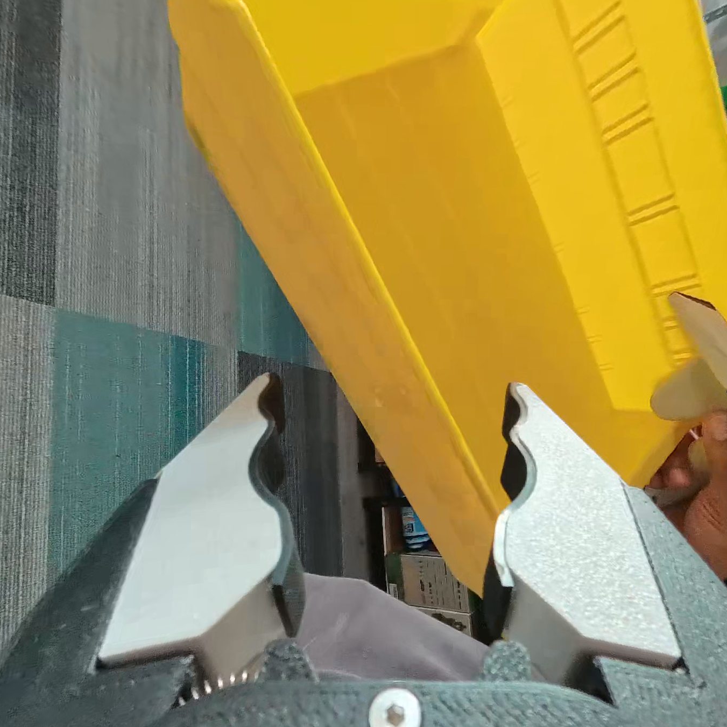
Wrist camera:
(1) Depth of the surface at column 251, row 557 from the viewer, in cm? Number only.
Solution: 7.2
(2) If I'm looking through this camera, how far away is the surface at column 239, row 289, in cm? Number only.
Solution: 143.2
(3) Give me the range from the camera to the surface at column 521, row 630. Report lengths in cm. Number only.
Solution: 6.4
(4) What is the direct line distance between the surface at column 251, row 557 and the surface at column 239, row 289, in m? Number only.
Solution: 1.427
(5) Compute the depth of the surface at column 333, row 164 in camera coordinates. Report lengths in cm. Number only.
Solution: 22.6
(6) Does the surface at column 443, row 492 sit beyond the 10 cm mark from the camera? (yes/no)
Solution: Yes.
